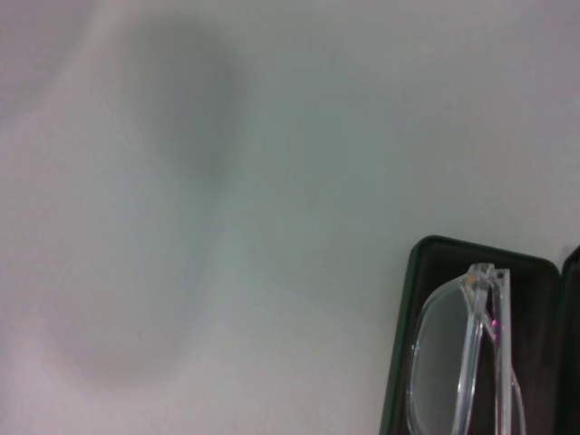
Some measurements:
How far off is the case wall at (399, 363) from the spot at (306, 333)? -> ~43 millimetres.
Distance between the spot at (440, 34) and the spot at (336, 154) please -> ~90 millimetres.
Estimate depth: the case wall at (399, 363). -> ~240 millimetres.
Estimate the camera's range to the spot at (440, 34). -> ~297 millimetres.
